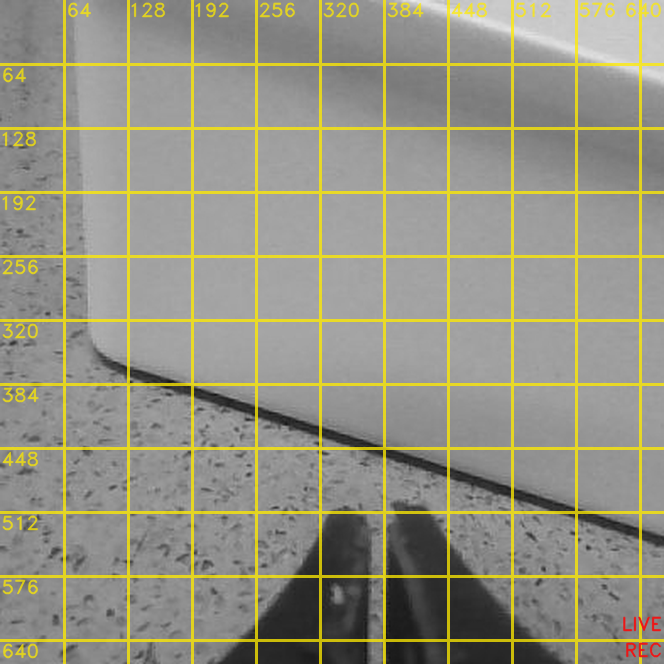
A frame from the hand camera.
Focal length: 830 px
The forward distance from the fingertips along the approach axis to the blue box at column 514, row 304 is 6.4 centimeters.
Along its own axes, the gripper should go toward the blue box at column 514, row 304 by 2.9 centimeters right and 2.6 centimeters up.
